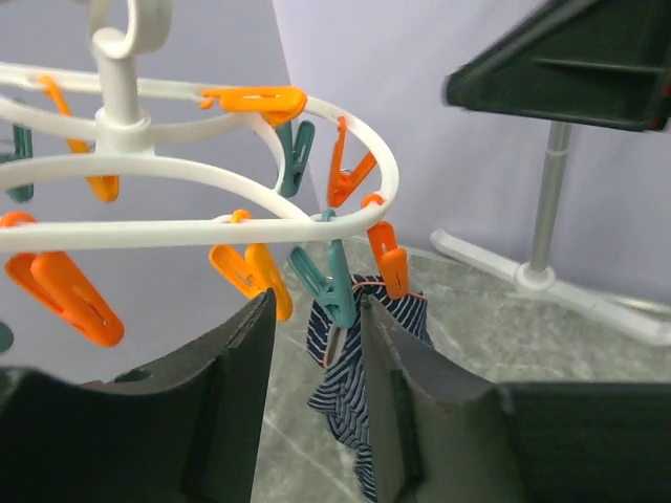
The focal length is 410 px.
Is the teal peg at (327,286) in excess of 10cm from the lens?
Answer: yes
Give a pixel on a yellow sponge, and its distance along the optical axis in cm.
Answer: I can't answer that: there isn't a yellow sponge in the photo.
